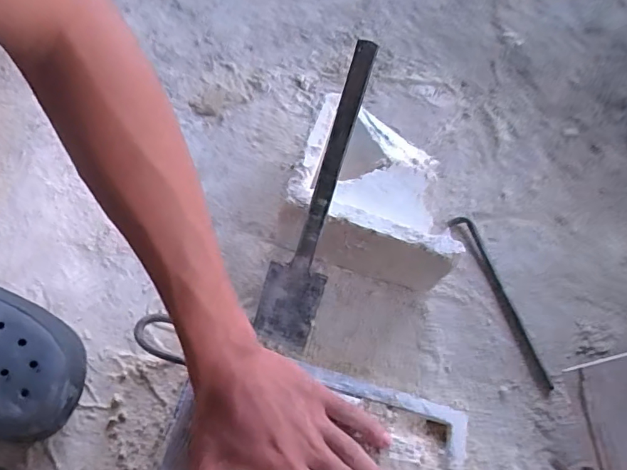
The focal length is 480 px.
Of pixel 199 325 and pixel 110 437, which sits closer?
pixel 199 325

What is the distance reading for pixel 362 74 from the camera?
44.2 cm

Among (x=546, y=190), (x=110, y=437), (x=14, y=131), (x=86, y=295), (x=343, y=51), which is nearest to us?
(x=110, y=437)

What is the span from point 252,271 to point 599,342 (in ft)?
1.412

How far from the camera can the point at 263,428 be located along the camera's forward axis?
0.335m

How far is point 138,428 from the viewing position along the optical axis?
1.570ft

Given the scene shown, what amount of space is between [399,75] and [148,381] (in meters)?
0.570

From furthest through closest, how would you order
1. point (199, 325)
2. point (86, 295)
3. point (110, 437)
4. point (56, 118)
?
point (86, 295) → point (110, 437) → point (199, 325) → point (56, 118)

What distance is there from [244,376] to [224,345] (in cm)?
2.8

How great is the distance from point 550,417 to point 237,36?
0.665 metres

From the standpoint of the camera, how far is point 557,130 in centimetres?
75.4

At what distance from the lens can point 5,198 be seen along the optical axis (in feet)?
1.806

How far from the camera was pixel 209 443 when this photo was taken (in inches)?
13.36

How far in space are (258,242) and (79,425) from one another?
264 mm

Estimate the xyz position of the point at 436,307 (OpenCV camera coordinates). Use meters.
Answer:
(0.148, 0.087, 0.579)

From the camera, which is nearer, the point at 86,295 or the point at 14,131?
the point at 86,295

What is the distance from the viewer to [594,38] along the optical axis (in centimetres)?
85.5

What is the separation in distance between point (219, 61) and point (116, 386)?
1.517 feet

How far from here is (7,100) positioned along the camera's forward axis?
62.4 cm

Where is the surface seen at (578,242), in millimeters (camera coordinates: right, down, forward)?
(359, 10, 651)

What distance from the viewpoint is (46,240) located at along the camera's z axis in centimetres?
53.7

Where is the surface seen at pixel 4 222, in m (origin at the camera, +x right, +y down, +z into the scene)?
(-0.345, -0.014, 0.537)
